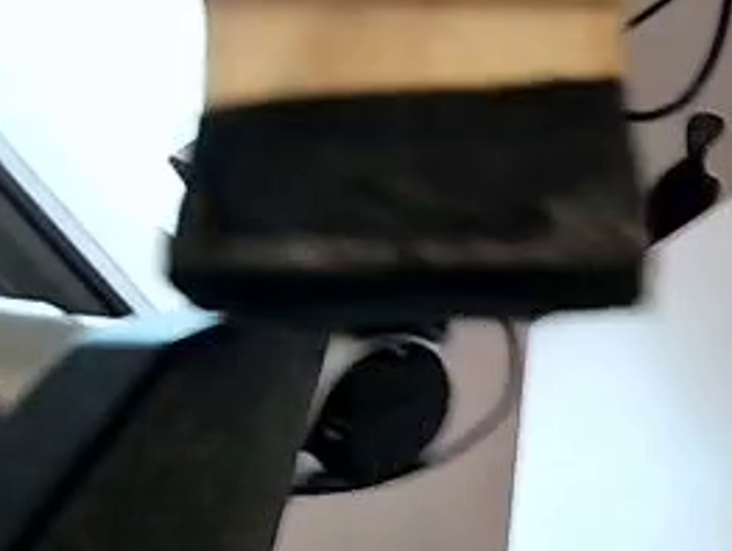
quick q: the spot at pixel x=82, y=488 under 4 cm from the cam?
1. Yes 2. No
2
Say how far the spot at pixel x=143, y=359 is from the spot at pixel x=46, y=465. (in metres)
0.012 m
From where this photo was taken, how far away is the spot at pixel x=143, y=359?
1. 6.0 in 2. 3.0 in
2
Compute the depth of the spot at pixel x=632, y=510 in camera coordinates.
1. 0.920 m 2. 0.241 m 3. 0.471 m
3
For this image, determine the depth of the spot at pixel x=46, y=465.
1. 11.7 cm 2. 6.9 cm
2
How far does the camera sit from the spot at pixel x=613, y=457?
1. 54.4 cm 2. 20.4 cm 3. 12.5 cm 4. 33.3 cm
1
